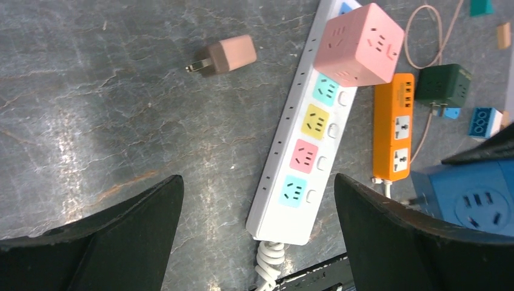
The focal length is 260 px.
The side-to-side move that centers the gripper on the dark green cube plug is 0.291 m to the right.
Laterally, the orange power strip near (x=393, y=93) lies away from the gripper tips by 0.190 m to the right.
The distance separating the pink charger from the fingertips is 0.170 m.
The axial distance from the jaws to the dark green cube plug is 0.254 m.
